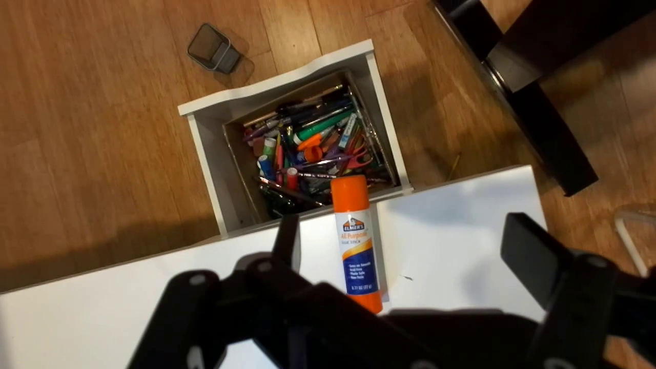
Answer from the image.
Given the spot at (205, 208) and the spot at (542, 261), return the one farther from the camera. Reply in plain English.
When the spot at (205, 208) and the spot at (542, 261) are compared by camera distance, the farther is the spot at (205, 208).
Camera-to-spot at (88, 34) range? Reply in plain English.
Seen from the camera, the spot at (88, 34) lies at a depth of 1.170 m.
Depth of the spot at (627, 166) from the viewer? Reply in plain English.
Seen from the camera, the spot at (627, 166) lies at a depth of 0.935 m.
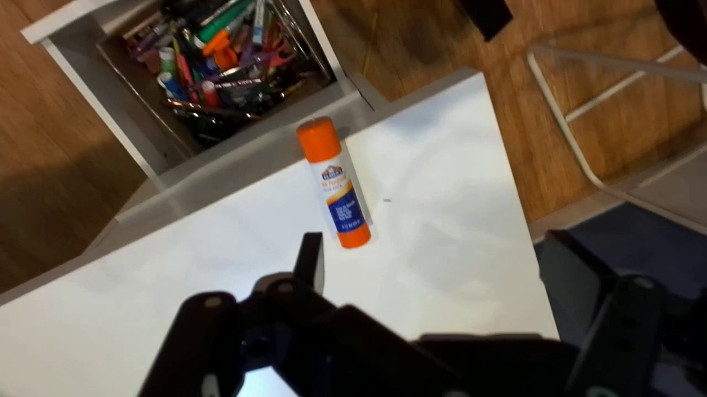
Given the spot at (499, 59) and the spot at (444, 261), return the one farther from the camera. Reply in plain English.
When the spot at (499, 59) and the spot at (444, 261) are compared by camera distance, the farther is the spot at (499, 59).
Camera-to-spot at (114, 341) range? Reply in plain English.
Seen from the camera, the spot at (114, 341) lies at a depth of 0.366 m.
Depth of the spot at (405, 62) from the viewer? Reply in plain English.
Seen from the camera, the spot at (405, 62) lies at a depth of 1.013 m.
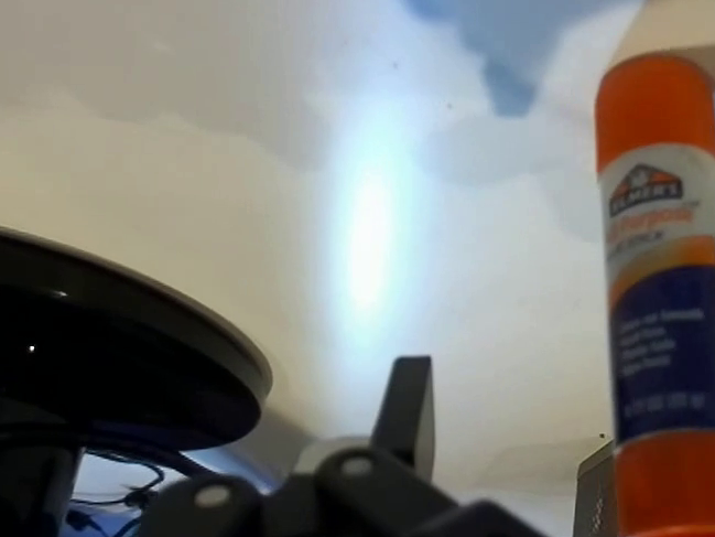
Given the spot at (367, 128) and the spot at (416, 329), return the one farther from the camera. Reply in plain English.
When the spot at (367, 128) and the spot at (416, 329) are compared by camera distance, the farther is the spot at (416, 329).
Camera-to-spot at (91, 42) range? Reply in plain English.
Seen from the camera, the spot at (91, 42) lies at a depth of 0.191 m.
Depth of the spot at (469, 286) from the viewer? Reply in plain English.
Seen from the camera, the spot at (469, 286) lies at a depth of 0.268 m.
